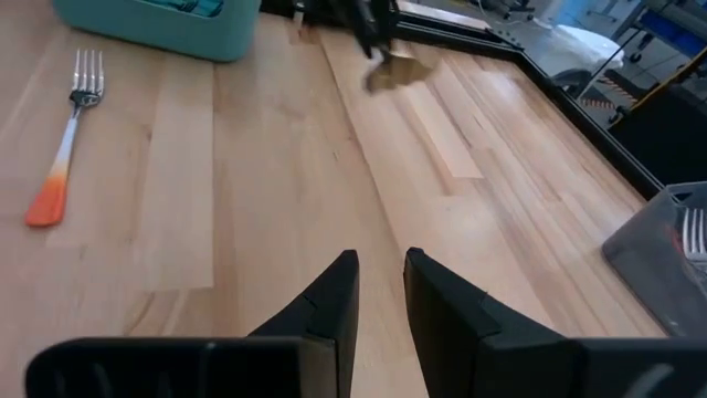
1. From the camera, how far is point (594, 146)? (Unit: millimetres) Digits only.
525
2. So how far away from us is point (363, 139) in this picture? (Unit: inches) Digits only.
14.4
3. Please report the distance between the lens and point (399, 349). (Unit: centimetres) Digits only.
23.0
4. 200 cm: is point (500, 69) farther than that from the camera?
nope
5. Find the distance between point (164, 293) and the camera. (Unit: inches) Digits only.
8.2
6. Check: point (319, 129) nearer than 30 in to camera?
yep
